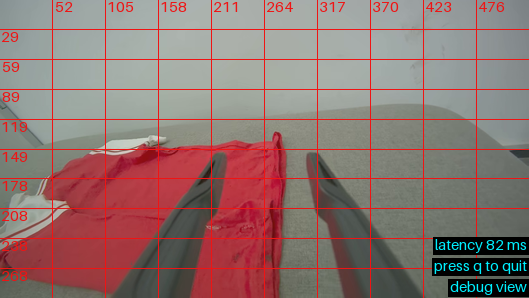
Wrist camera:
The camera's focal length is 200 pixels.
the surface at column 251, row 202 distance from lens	9.3 inches
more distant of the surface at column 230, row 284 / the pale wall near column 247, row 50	the pale wall near column 247, row 50
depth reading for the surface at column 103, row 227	9.8 inches
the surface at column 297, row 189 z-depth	10.0 inches
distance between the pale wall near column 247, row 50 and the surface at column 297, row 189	16.9 inches
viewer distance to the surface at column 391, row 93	22.4 inches
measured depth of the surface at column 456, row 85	21.2 inches
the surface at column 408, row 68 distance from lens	20.7 inches
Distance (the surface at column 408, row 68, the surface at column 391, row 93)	2.9 inches
